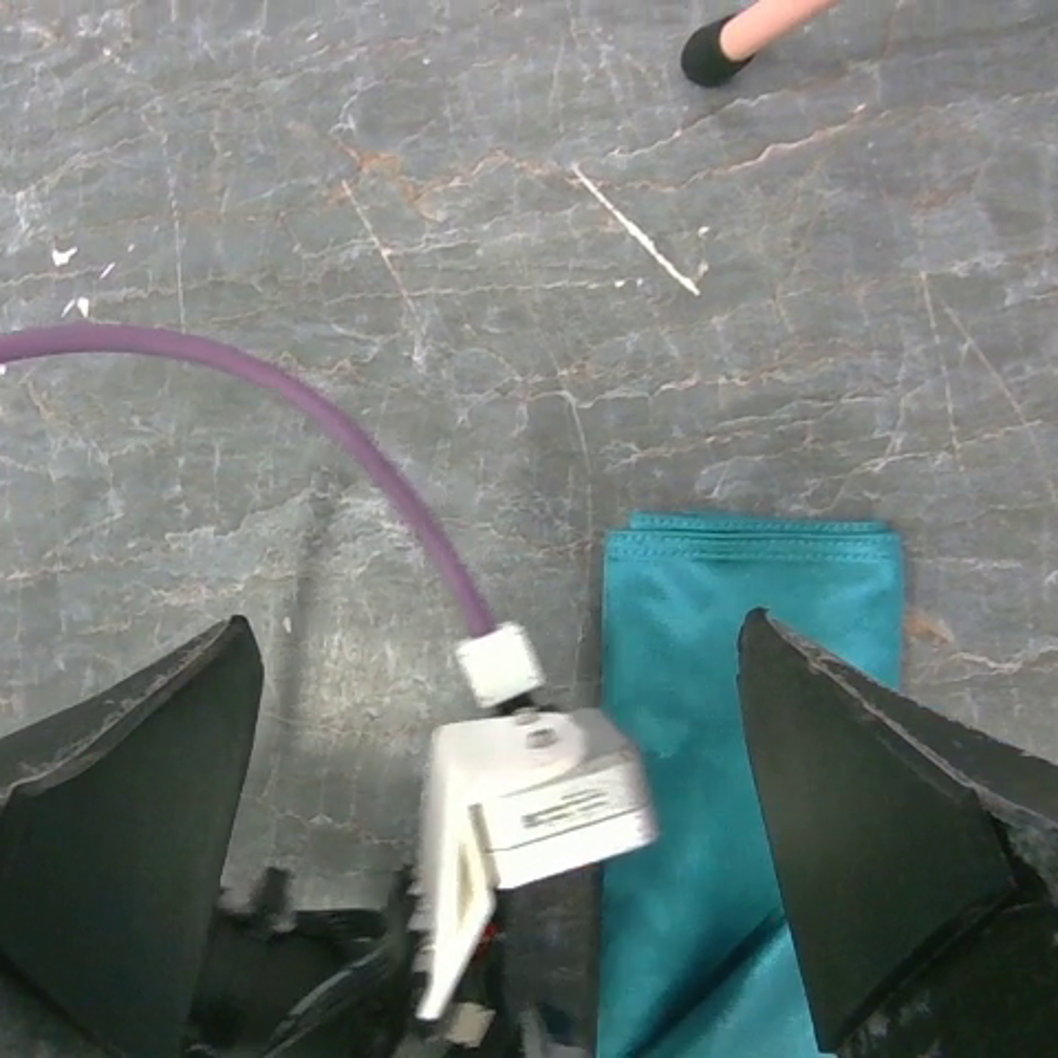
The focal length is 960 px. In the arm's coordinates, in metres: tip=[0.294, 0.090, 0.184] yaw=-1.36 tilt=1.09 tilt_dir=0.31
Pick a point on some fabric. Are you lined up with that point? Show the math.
Fabric: pixel (702, 986)
Going straight down, the gripper lands at: (599, 680)
Offset right in the image ≈ 0.031 m
Offset up in the image ≈ -0.093 m
Image right, in the arm's axes = (cos(yaw), sin(yaw)) = (cos(-1.36), sin(-1.36)) = (0.209, -0.978)
Image up, in the arm's axes = (-sin(yaw), cos(yaw)) = (0.978, 0.209)
Move = offset right × image right + offset up × image up = 0.031 × (0.209, -0.978) + (-0.093) × (0.978, 0.209) = (-0.084, -0.050) m
Target = tip + move = (0.294, 0.090) + (-0.084, -0.050) = (0.210, 0.040) m
Distance to move = √((-0.084)² + (-0.050)²) = 0.098 m
Lined up (within 0.02 m)? 0.098 ≥ 0.02, so no
